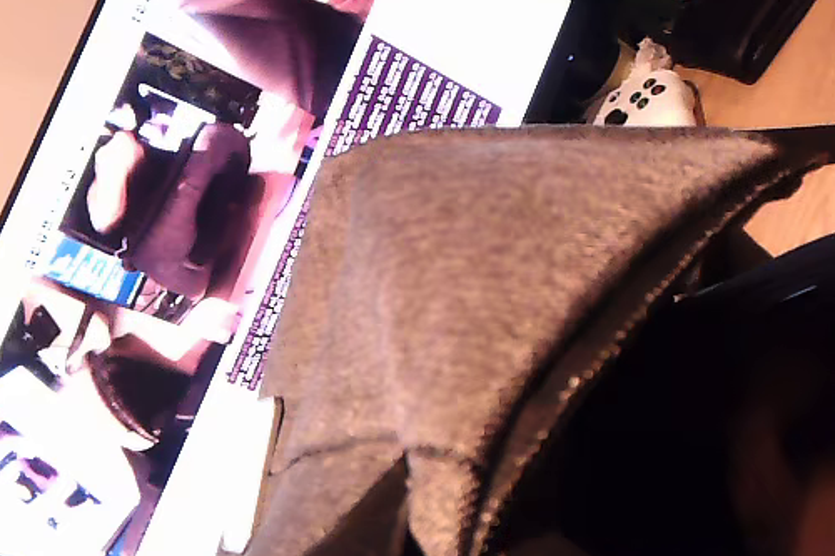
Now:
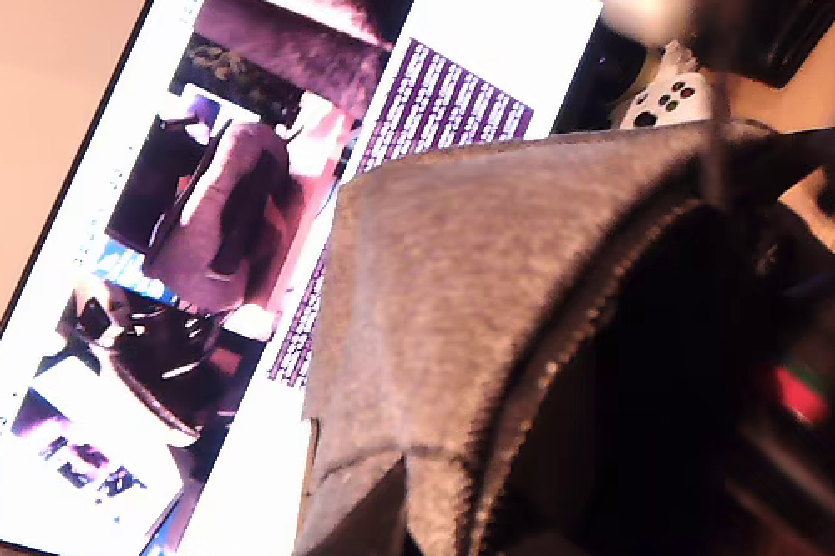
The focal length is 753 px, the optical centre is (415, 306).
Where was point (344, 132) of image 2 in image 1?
[305, 131]
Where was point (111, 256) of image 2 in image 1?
[63, 257]
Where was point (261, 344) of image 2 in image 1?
[221, 347]
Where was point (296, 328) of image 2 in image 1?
[256, 330]
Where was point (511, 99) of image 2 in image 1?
[478, 97]
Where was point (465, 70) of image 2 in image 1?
[429, 69]
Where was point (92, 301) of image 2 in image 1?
[40, 309]
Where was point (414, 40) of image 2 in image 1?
[376, 38]
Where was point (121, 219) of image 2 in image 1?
[76, 217]
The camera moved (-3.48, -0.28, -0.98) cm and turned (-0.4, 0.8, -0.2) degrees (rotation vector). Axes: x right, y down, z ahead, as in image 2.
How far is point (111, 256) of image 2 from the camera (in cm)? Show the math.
In image 1: (63, 257)
Lens distortion: small
Without the rotation = (63, 257) rotated by (0.4, -0.8, 0.2) degrees = (50, 250)
Shift in x = 50 - 111 = -61 px
Pixels from centre = 50 - 415 = -365 px
Depth = (focal length * move right - pixels from centre * move ahead) / shift = (753 * (-3.48) - (-365) * (-0.98)) / (-61) = (-2620.44 - 357.7) / (-61) = -2978.14 / (-61) = 48.8 cm
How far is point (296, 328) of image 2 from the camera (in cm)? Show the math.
In image 1: (256, 330)
Lens distortion: small
Without the rotation = (256, 330) rotated by (0.4, -0.8, 0.2) degrees = (245, 324)
Shift in x = 245 - 296 = -51 px
Pixels from centre = 245 - 415 = -170 px
Depth = (focal length * move right - pixels from centre * move ahead) / shift = (753 * (-3.48) - (-170) * (-0.98)) / (-51) = (-2620.44 - 166.6) / (-51) = -2787.04 / (-51) = 54.6 cm
